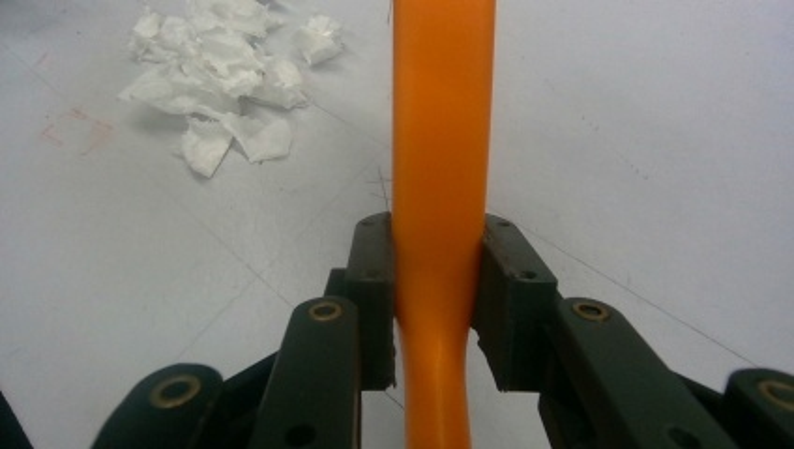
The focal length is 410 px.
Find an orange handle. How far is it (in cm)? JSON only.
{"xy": [442, 27], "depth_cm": 8.1}
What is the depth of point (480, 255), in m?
0.09
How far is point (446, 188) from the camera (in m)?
0.09
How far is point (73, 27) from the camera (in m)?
0.31
